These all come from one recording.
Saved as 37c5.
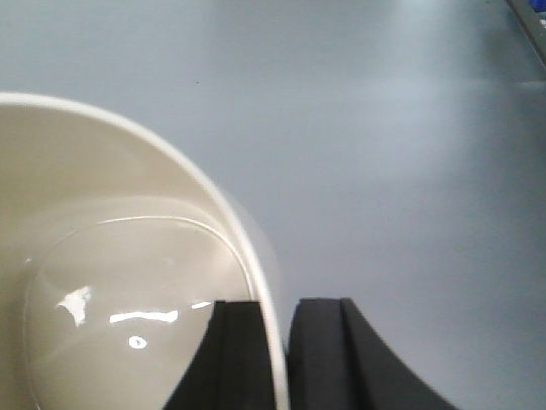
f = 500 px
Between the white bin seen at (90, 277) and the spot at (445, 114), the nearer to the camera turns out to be the white bin seen at (90, 277).
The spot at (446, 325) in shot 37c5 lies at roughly 108.7 centimeters from the camera.
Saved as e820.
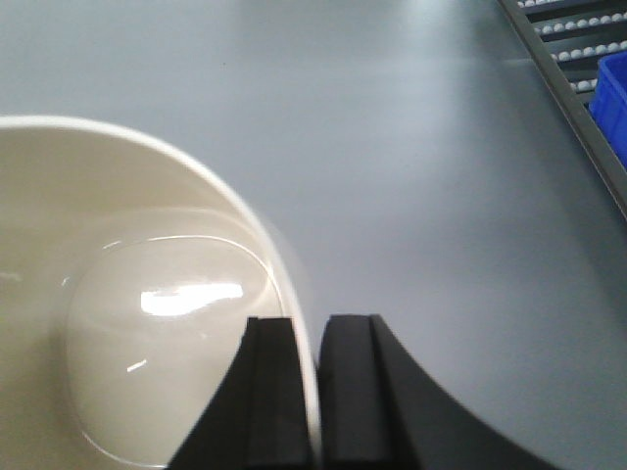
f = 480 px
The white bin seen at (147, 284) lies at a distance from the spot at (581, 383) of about 110.0 centimeters.
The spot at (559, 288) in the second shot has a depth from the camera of 117.0 centimeters.
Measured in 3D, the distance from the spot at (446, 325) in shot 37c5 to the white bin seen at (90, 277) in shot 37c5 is 104.3 centimeters.
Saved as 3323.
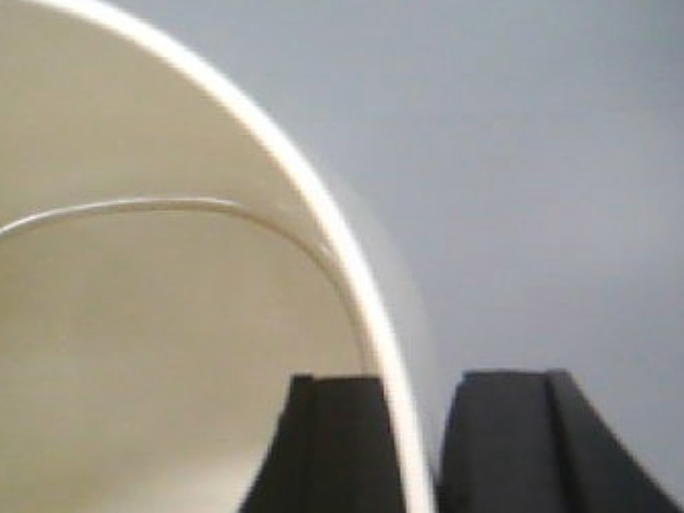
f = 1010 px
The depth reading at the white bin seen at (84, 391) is 20.9 centimeters.
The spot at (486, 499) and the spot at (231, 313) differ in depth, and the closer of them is the spot at (486, 499).
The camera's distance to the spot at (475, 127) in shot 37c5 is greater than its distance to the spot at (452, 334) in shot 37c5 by 41.2 centimeters.
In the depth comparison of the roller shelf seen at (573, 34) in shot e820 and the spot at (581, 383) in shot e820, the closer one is the spot at (581, 383) in shot e820.
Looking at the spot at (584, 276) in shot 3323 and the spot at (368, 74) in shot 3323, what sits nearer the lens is the spot at (584, 276) in shot 3323.
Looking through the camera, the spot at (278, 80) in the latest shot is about 151.9 centimeters away.
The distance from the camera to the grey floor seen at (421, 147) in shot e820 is 154.1 centimeters.
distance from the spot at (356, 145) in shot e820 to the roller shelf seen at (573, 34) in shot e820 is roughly 79.0 centimeters
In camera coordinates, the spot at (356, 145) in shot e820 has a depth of 156.5 centimeters.
